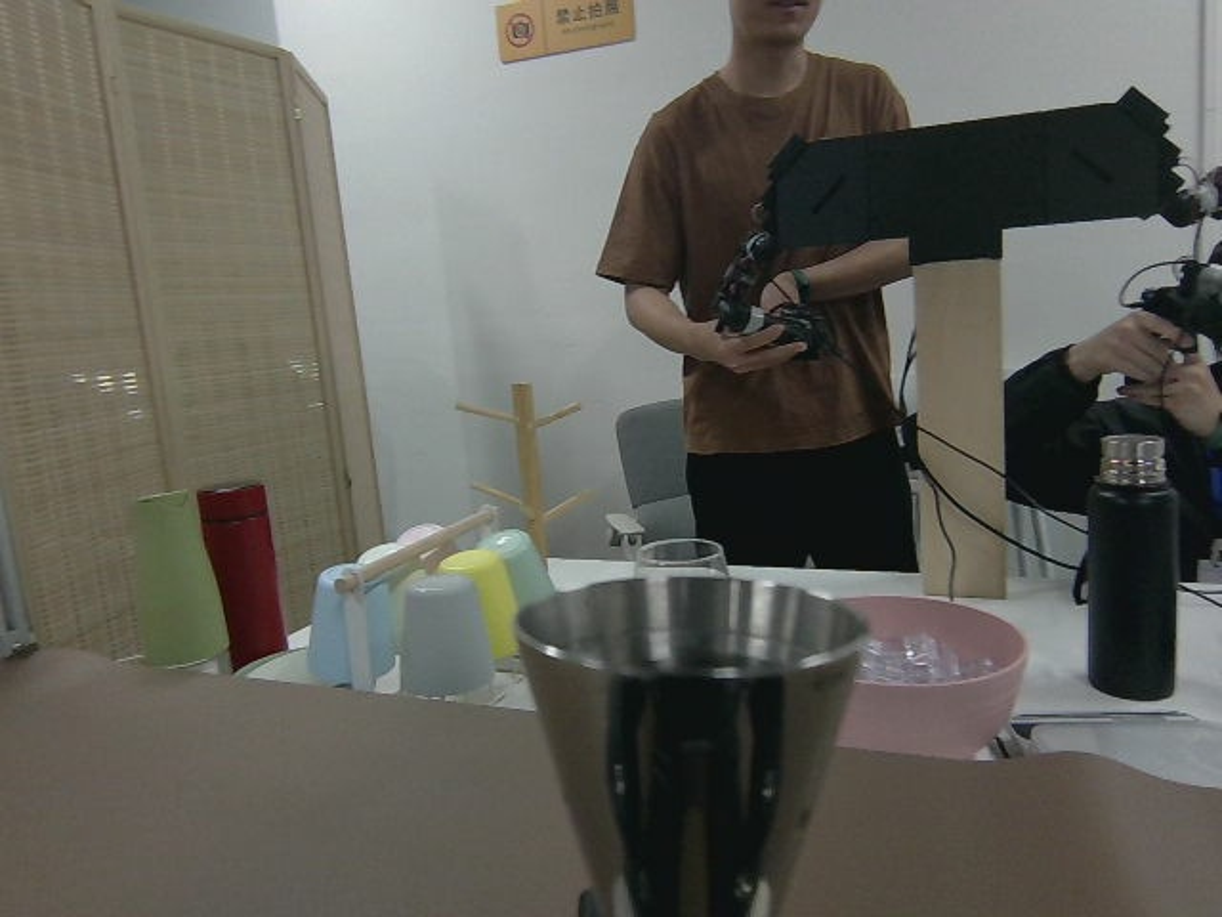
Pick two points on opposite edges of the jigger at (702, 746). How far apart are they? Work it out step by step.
Physical size ~ 6.4 cm
Edge pixels: (550, 746), (833, 746)
Size in pixels = 833 - 550 = 283 px
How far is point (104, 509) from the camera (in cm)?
132.7
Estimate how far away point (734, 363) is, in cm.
120.0
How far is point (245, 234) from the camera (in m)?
1.635
